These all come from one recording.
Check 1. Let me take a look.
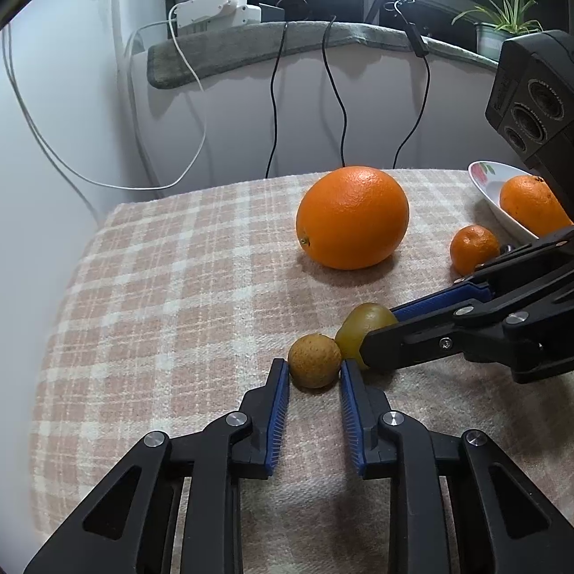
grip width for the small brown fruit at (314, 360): 2.4 cm
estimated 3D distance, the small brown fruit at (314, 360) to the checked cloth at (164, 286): 12.2 cm
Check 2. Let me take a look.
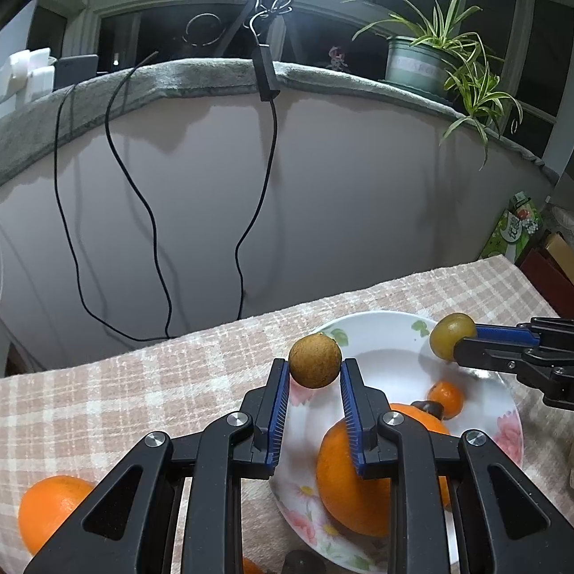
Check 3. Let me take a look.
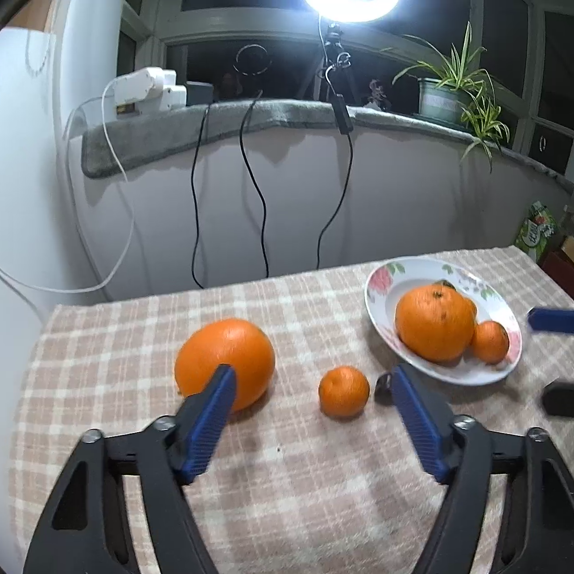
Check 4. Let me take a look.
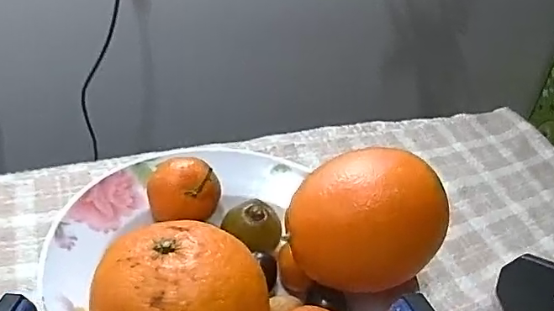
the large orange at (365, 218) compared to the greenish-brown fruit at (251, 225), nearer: The large orange
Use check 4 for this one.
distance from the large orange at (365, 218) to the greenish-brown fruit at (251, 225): 6.8 cm
